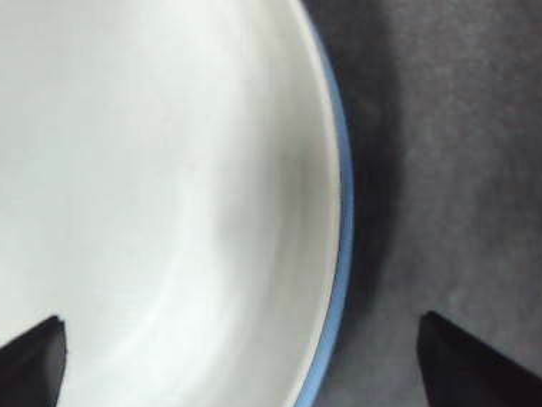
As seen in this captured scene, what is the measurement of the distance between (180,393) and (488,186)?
0.097 m

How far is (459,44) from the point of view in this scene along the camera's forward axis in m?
0.168

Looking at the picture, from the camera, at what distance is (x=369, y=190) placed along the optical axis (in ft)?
0.561

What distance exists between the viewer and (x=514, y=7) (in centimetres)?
16.5

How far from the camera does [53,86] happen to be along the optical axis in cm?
19.1

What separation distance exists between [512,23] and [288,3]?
5.8cm

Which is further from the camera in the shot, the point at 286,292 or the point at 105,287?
the point at 105,287

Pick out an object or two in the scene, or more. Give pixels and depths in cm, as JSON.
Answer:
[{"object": "blue plate", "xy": [342, 212], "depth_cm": 15.2}, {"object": "white plate", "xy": [30, 156], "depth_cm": 19.1}]

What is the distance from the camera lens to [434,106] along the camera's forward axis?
0.553 ft

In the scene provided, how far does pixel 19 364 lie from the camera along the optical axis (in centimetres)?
10.0

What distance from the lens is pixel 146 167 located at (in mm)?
181

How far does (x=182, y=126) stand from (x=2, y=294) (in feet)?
0.248

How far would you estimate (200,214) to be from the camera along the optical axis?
0.176 meters

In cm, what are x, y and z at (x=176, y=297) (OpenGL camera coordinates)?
(-2.6, -2.6, -17.8)

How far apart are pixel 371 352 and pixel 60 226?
95 millimetres

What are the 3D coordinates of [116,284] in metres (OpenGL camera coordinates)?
(-0.044, -0.023, -0.183)

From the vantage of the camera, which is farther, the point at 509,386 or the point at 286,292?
the point at 286,292

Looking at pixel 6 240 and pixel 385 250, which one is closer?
pixel 385 250
